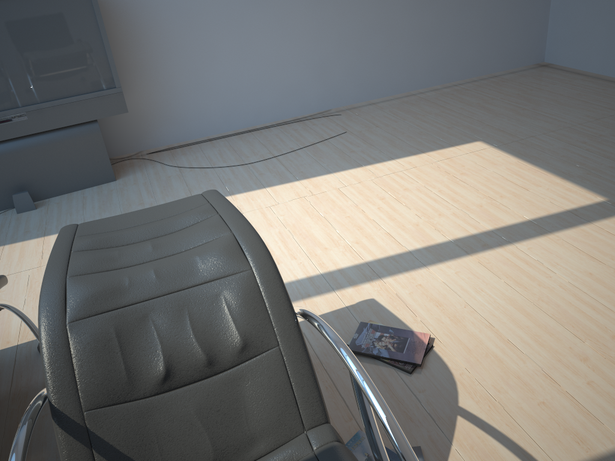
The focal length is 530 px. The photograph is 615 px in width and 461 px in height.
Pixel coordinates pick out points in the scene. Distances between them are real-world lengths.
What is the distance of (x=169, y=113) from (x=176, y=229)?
2.97 meters

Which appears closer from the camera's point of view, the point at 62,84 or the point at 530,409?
the point at 530,409

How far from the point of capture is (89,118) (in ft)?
13.1

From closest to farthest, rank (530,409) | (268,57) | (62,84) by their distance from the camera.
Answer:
(530,409) < (62,84) < (268,57)

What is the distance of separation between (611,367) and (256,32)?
12.3ft

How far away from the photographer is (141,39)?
14.1 ft

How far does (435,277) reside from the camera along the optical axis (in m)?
2.66

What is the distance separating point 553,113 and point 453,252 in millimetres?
2410

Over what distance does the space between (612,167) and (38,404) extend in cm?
355

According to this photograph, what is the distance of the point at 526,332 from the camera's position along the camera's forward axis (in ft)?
7.38

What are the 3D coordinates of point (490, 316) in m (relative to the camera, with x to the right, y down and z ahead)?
(0.81, 0.38, 2.36)

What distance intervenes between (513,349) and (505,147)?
2.22m

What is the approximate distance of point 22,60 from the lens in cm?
368

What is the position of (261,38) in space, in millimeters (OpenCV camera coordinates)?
(-400, -1672, 4641)

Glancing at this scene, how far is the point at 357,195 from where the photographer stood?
3.55 m

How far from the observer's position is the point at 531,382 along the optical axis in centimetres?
201

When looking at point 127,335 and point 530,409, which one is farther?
point 530,409

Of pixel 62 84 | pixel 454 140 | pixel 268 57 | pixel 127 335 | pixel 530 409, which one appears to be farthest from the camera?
pixel 268 57

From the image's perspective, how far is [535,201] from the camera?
10.6ft

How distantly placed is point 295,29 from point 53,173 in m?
2.36

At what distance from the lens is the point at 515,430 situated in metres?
1.83

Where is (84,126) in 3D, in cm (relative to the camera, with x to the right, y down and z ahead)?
(-168, -79, 402)

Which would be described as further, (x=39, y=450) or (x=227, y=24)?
(x=227, y=24)
